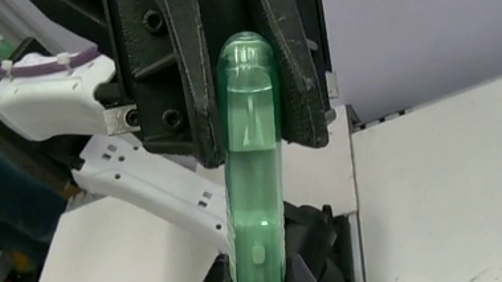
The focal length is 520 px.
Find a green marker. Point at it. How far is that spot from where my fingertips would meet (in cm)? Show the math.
Where the fingertips would meet: at (263, 249), depth: about 14.9 cm
Green marker: at (248, 78), depth: about 10.9 cm
Forward = object depth - fingertip depth = 10.9 - 14.9 = -4.0 cm
Right of the fingertips: about -0.3 cm
Down from the fingertips: about -4.0 cm
Total distance = sqrt(forward^2 + right^2 + down^2) = sqrt((-4.0)^2 + (-0.3)^2 + (-4.0)^2) = 5.7 cm
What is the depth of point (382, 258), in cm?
59.8
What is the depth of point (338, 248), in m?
0.624
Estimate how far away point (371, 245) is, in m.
0.615
